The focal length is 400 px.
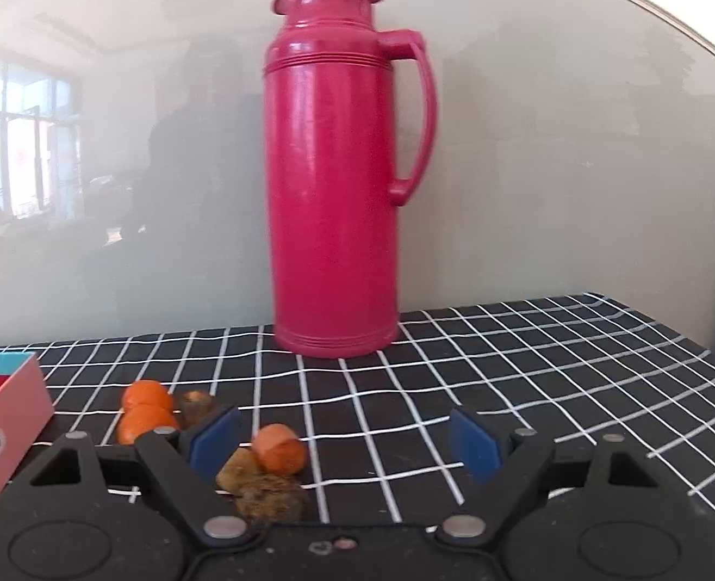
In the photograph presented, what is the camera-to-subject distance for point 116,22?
35.3 cm

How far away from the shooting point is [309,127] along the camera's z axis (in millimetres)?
334

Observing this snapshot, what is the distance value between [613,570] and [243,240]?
469 mm

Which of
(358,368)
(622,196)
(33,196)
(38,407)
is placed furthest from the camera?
(622,196)

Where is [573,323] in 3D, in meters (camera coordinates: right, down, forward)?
(0.265, 0.038, 0.447)

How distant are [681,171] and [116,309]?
0.96m

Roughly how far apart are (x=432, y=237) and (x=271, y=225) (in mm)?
213

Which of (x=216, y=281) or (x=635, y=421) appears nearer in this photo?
(x=635, y=421)

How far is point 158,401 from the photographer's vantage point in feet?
0.82

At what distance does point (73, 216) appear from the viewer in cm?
41.1

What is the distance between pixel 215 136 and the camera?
424 millimetres

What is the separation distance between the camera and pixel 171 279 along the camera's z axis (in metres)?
0.46

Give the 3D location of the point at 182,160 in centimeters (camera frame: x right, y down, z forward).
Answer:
(-20.2, -15.4, 42.4)

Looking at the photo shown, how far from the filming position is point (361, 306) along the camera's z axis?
38.1 cm

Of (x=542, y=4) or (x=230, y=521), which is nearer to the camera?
(x=230, y=521)

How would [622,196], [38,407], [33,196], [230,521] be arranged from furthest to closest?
[622,196], [33,196], [38,407], [230,521]

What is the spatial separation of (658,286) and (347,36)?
26.86 inches

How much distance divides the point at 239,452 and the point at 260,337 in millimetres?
222

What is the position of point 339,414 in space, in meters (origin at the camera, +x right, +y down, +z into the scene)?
(-0.014, 0.092, 0.294)

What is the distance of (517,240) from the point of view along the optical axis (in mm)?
527

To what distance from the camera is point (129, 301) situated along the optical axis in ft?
1.49

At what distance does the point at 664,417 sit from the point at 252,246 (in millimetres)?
463

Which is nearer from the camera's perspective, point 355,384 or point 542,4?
point 355,384
